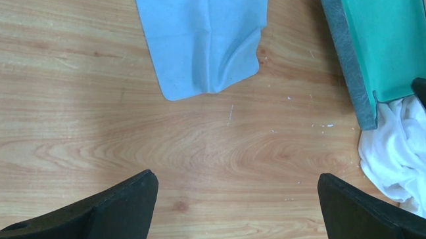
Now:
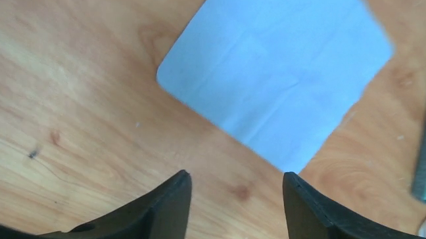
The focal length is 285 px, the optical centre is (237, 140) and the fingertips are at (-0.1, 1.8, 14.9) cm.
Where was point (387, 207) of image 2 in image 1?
[316, 151]
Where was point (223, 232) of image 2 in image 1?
[185, 238]
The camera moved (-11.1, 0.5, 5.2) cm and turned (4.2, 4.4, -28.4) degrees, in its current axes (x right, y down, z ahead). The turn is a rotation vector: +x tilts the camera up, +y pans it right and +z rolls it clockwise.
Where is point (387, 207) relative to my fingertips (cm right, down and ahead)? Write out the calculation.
Match in image 1: (316, 151)
Lens distortion: small
With the camera's turn undone = (316, 151) rotated by (-4.2, -4.4, 28.4) degrees = (275, 202)
Shift in x = 275 − 387 = -112 px
Pixels from centre = 275 − 237 = 38 px
Depth = (focal length × move right − pixels from centre × move ahead) / shift = (285 × (-11.1) − 38 × 5.2) / (-112) = (-3163.5 − 197.6) / (-112) = -3361.1 / (-112) = 30.0 cm
Right of the camera ≈ 16.0 cm
Down from the camera ≈ 7.1 cm
From the fingertips = (right, down, depth) − fingertips = (16.0, 7.1, 30.0) − (-0.1, 1.8, 14.9) = (16.1, 5.3, 15.1) cm
Would the fingertips close on that exact spot? no
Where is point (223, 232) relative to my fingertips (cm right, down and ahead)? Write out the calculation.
Match in image 1: (185, 238)
Lens distortion: small
With the camera's turn undone = (185, 238) rotated by (-4.2, -4.4, 28.4) degrees = (113, 220)
Shift in x = 113 − 223 = -110 px
Pixels from centre = 113 − 237 = -124 px
Depth = (focal length × move right − pixels from centre × move ahead) / shift = (285 × (-11.1) − (-124) × 5.2) / (-110) = (-3163.5 − (-644.8)) / (-110) = -2518.7 / (-110) = 22.9 cm
Right of the camera = (x − centre x) × depth / focal length = (223 − 237) × 22.9 / 285 = -1.1 cm
Down from the camera = (y − centre y) × depth / focal length = (232 − 140) × 22.9 / 285 = 7.4 cm
From the fingertips = (right, down, depth) − fingertips = (-1.1, 7.4, 22.9) − (-0.1, 1.8, 14.9) = (-1.0, 5.6, 8.0) cm
Would the fingertips close on that exact spot? no
